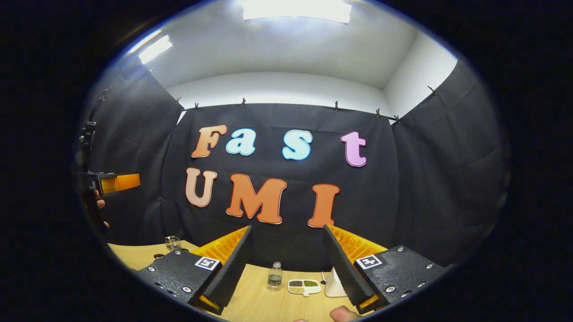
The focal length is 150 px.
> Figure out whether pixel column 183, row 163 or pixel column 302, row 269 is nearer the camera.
Pixel column 302, row 269.
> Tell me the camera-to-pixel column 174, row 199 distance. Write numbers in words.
Seventy-one centimetres.
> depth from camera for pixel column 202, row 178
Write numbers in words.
Seventy-four centimetres.
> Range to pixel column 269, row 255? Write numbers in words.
Fifty-nine centimetres.
